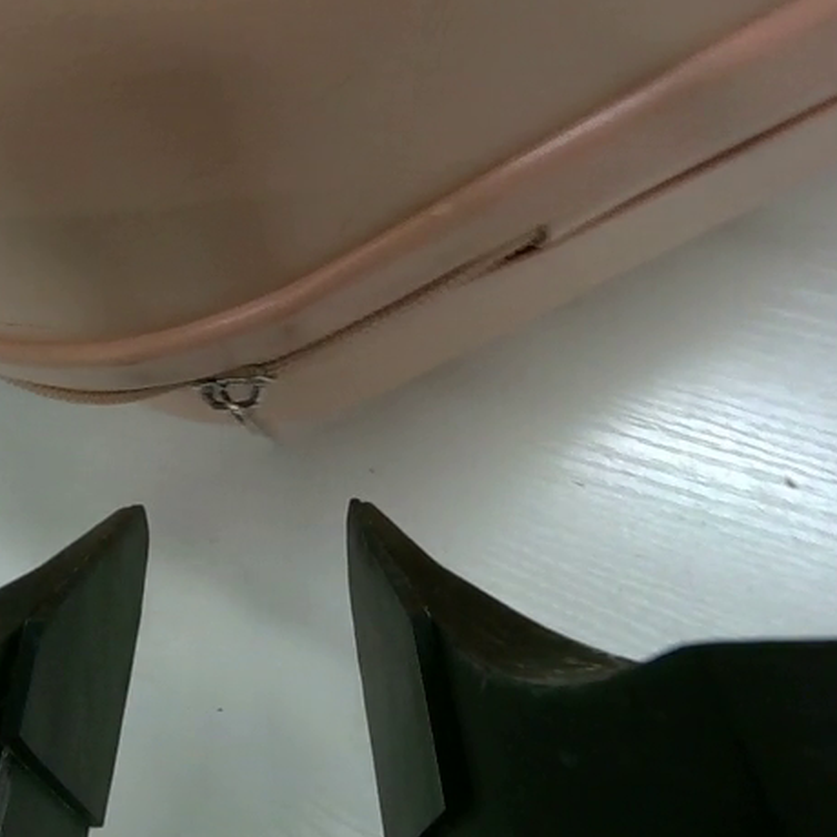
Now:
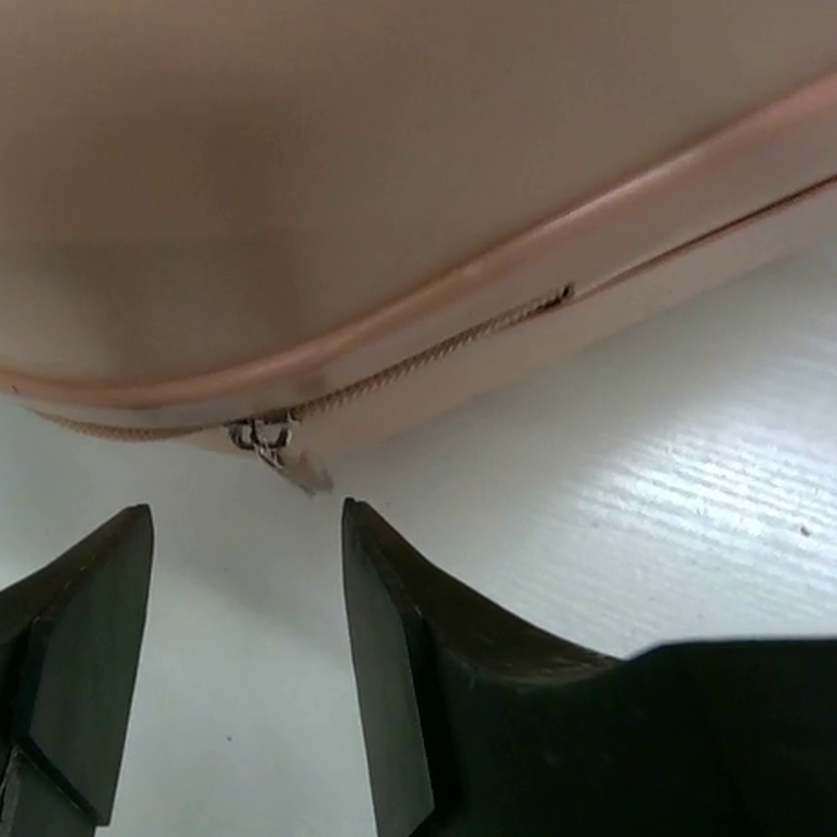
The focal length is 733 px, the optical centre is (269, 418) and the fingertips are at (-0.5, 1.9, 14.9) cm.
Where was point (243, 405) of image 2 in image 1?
[213, 361]
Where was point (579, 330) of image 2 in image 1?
[559, 279]
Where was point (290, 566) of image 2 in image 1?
[281, 546]
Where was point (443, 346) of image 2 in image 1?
[418, 294]
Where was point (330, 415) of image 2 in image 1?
[304, 370]
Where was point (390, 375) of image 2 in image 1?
[363, 326]
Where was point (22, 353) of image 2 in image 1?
out of view
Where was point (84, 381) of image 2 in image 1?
[50, 340]
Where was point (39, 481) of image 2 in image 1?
[21, 462]
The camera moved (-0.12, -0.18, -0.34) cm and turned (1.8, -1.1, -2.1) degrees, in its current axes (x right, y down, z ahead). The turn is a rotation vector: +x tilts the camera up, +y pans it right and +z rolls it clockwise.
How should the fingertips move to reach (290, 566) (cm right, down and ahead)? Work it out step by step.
Same point in image 1: (281, 546)
Lens distortion: small
Without the rotation = (281, 546) rotated by (-1.8, 1.1, 2.1) degrees = (290, 571)
Disparity in y = 571 − 566 = 5 px, too small to triangulate
Depth ≈ 24.1 cm
Right of the camera = (x − centre x) × depth ÷ focal length = (290 − 269) × 24.1 ÷ 733 = 0.7 cm
Down from the camera = (y − centre y) × depth ÷ focal length = (566 − 418) × 24.1 ÷ 733 = 4.9 cm
From the fingertips = (right, down, depth) − fingertips = (0.7, 4.9, 24.1) − (-0.5, 1.9, 14.9) = (1.2, 3.0, 9.2) cm
Between the fingers? no
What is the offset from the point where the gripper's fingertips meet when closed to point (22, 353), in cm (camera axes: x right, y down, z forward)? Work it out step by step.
Same point in image 1: out of view, so can't triangulate
Depth ≈ 13.1 cm
Right of the camera = (x − centre x) × depth ÷ focal length = (22 − 269) × 13.1 ÷ 733 = -4.4 cm
Down from the camera = (y − centre y) × depth ÷ focal length = (353 − 418) × 13.1 ÷ 733 = -1.2 cm
From the fingertips = (right, down, depth) − fingertips = (-4.4, -1.2, 13.1) − (-0.5, 1.9, 14.9) = (-3.9, -3.1, -1.8) cm
Between the fingers? no
